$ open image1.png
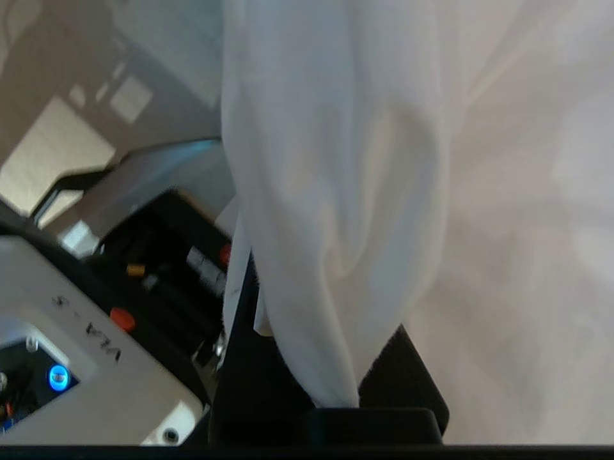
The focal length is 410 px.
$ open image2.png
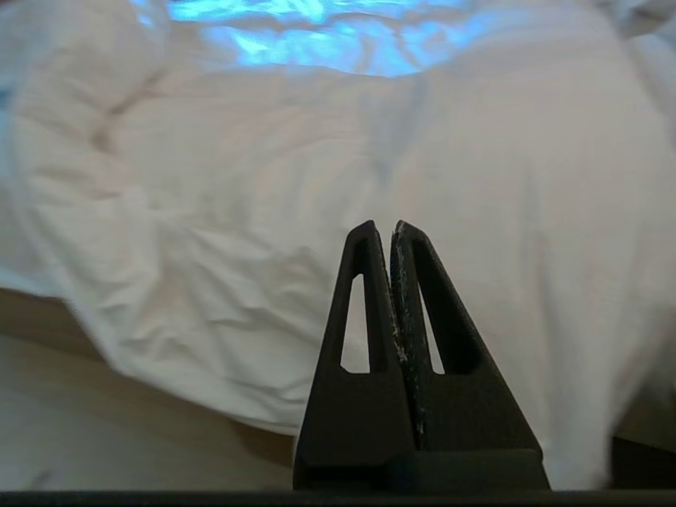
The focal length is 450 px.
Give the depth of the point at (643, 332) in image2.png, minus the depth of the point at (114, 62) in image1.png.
-16.4 inches.

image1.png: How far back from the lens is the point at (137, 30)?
Around 33.4 inches.

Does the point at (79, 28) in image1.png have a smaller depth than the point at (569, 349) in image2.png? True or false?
False.

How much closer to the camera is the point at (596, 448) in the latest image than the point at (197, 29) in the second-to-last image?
17.2 inches.

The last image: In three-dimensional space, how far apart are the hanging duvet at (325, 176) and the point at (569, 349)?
Around 14.1 inches.

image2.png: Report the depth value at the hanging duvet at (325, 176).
Around 24.0 inches.

